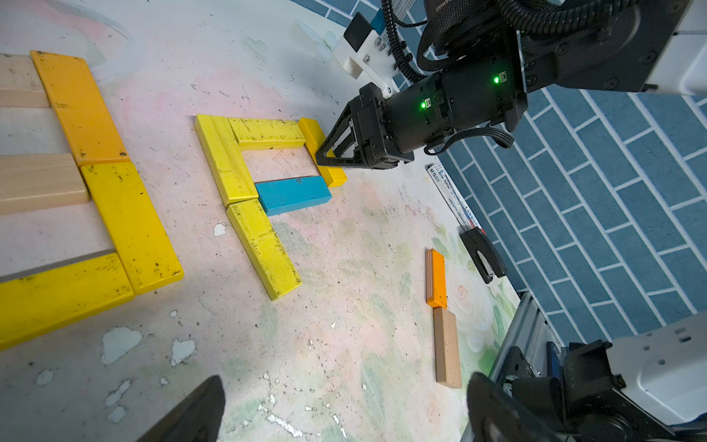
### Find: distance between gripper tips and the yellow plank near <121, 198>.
About 19.2 cm

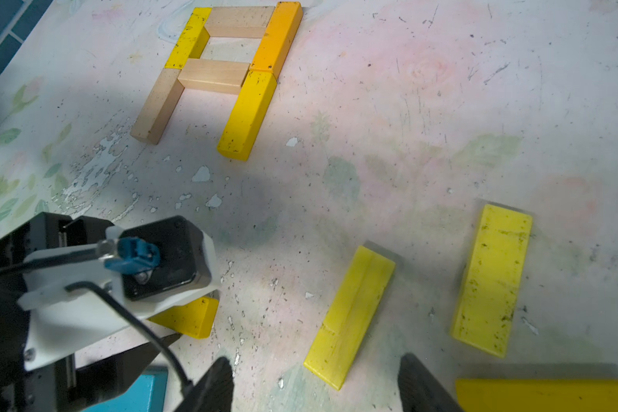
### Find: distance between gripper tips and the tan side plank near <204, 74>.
About 31.3 cm

